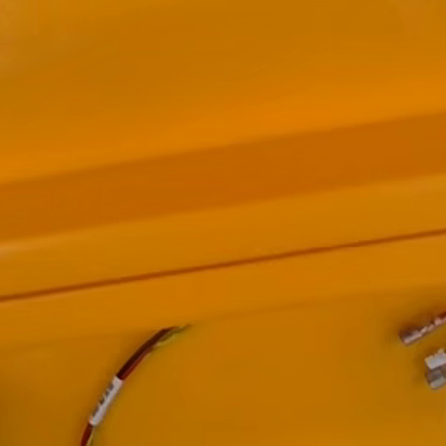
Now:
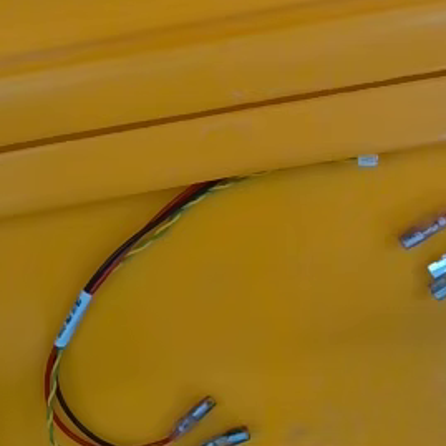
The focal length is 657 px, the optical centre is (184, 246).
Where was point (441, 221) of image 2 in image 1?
[437, 321]
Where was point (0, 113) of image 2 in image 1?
[56, 263]
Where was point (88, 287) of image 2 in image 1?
[120, 373]
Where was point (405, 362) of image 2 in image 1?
[404, 441]
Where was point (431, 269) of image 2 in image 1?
[428, 362]
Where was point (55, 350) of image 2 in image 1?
[89, 428]
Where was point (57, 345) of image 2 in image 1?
[91, 423]
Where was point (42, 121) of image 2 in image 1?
[91, 271]
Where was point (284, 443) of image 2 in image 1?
out of view
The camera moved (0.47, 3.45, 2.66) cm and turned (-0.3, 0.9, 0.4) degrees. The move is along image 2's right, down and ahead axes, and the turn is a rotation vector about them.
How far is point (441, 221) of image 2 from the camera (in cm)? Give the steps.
Match in image 1: (437, 321)
Lens distortion: small
With the camera's turn undone = (437, 321) rotated by (0.3, -0.9, -0.4) degrees = (426, 315)
Parallax in y = 315 - 221 = 94 px
Pixels from centre = 315 - 246 = 69 px
Depth = (focal length * move down - pixels from centre * move ahead) / parallax = (657 * 3.45 - 69 * 2.66) / 94 = (2266.65 - 183.54) / 94 = 2083.11 / 94 = 22.2 cm
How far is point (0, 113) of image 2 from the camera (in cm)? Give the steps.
Match in image 1: (56, 263)
Lens distortion: small
With the camera's turn undone = (56, 263) rotated by (0.3, -0.9, -0.4) degrees = (45, 261)
Parallax in y = 261 - 113 = 148 px
Pixels from centre = 261 - 246 = 15 px
Depth = (focal length * move down - pixels from centre * move ahead) / parallax = (657 * 3.45 - 15 * 2.66) / 148 = (2266.65 - 39.9) / 148 = 2226.75 / 148 = 15.0 cm
